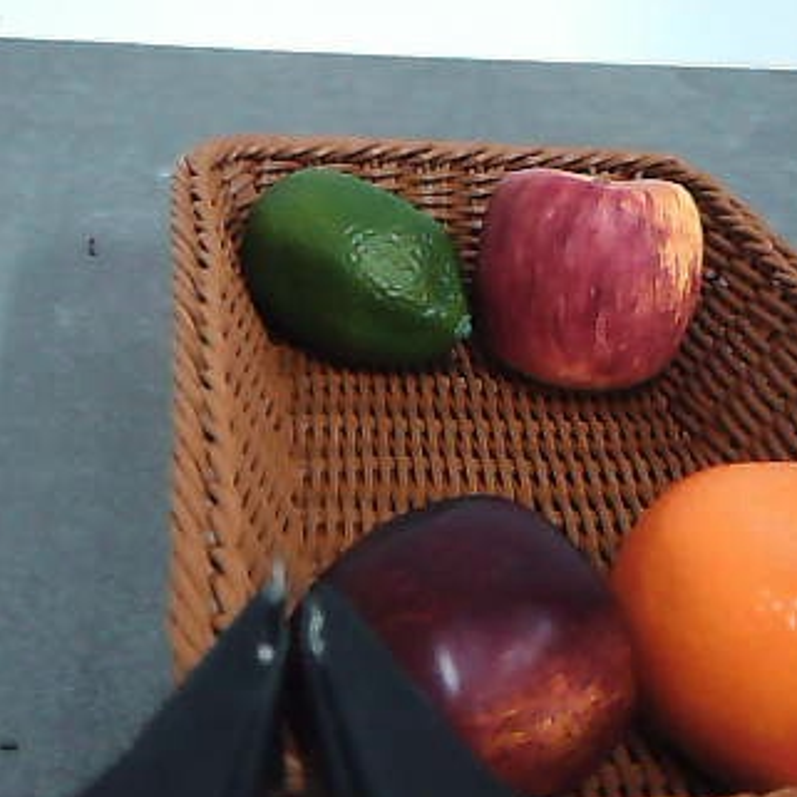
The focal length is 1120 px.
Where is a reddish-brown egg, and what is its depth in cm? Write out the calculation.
Position in the image: (497, 636)
Edges: (408, 514), (610, 746)
Span in pixels = sqrt((610 - 408)**2 + (746 - 514)**2) = 308 px
Physical span ~ 5.7 cm
Distance = focal length * physical span / span in pixels = 1120 * 5.7 / 308 = 20.7 cm
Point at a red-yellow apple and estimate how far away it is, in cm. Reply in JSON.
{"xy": [589, 276], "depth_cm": 33.8}
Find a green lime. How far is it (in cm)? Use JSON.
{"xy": [353, 266], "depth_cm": 35.3}
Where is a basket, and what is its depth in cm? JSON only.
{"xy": [227, 403], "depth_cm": 26.3}
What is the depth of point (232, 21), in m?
0.710
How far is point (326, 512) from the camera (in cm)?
31.6
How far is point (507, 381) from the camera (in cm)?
38.4
